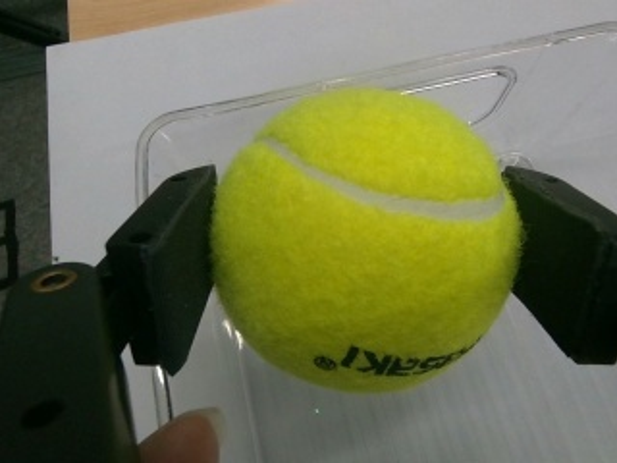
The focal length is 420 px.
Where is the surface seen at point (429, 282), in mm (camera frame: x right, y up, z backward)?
(23, -10, -77)

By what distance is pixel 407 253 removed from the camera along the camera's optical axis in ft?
0.249

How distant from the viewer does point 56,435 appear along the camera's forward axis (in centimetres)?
4.9

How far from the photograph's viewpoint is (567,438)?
149 mm

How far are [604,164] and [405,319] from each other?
6.76 inches

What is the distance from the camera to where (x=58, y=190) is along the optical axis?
20.2 cm

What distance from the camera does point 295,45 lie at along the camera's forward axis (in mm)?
224

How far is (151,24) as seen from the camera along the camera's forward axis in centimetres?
26.6

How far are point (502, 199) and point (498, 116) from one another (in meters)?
0.135

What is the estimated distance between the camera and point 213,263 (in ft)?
0.327

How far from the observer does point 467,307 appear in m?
0.081

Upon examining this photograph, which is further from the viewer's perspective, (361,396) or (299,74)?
(299,74)

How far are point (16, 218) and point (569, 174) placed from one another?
3.613ft

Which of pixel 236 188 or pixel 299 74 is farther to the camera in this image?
pixel 299 74

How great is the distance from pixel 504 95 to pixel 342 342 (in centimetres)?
16.3

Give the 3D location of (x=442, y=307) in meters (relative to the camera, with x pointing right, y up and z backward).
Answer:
(0.026, -0.015, -0.079)

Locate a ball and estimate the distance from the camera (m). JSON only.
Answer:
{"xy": [365, 236], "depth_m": 0.076}

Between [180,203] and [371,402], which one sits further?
[371,402]
